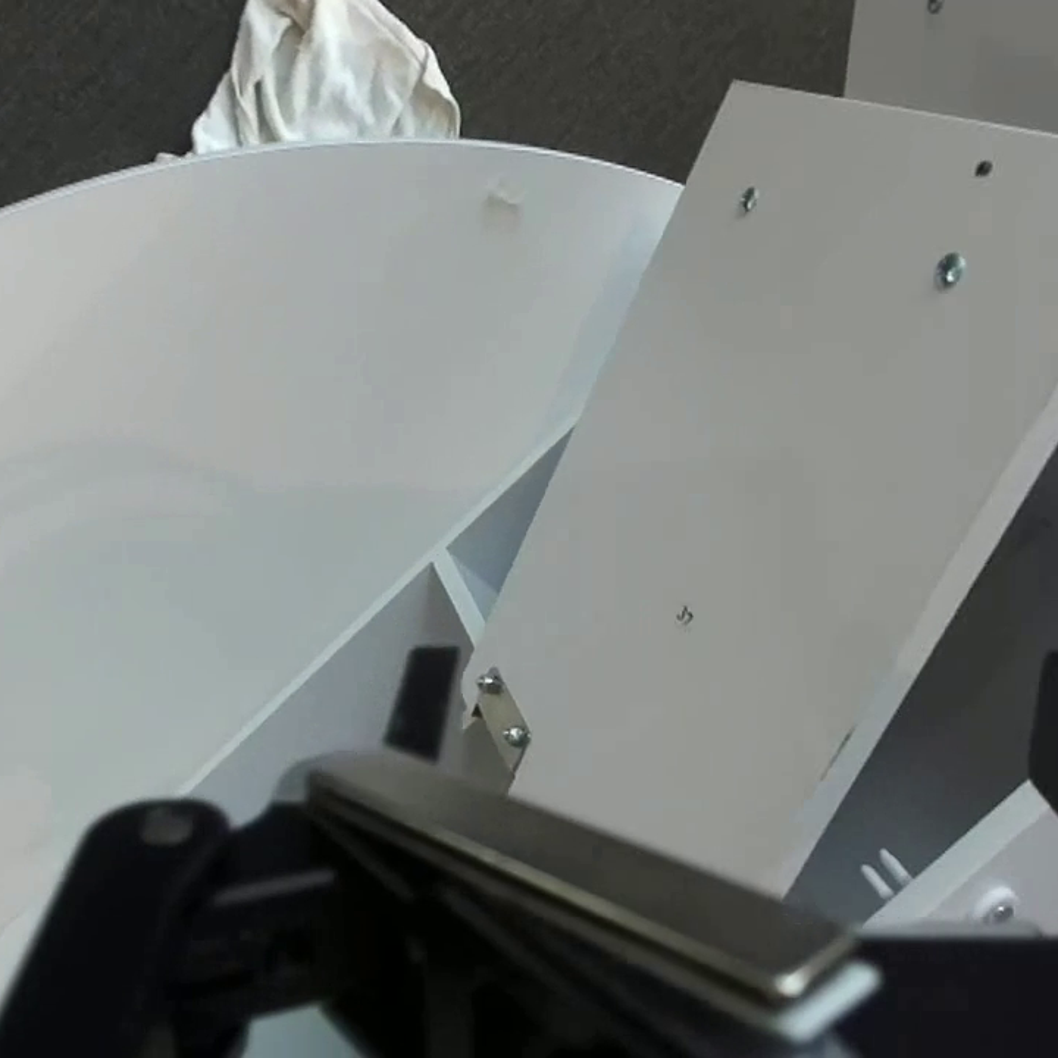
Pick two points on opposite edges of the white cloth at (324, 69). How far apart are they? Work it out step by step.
Real size ≈ 23.6 cm
Opposite edges: (224, 77), (437, 62)
Size in the image = sqrt((437 - 224)^2 + (77 - 62)^2) = 214 px
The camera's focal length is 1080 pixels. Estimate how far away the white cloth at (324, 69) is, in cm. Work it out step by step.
Distance from the camera = focal length * real size / size in the image = 1080 * 23.6 / 214 = 119.1 cm
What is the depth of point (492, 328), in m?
0.55
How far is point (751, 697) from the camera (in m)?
0.27
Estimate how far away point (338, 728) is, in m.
0.54
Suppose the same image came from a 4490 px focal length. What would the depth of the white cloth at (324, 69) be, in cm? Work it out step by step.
Distance from the camera = focal length * real size / size in the image = 4490 * 23.6 / 214 = 495.2 cm
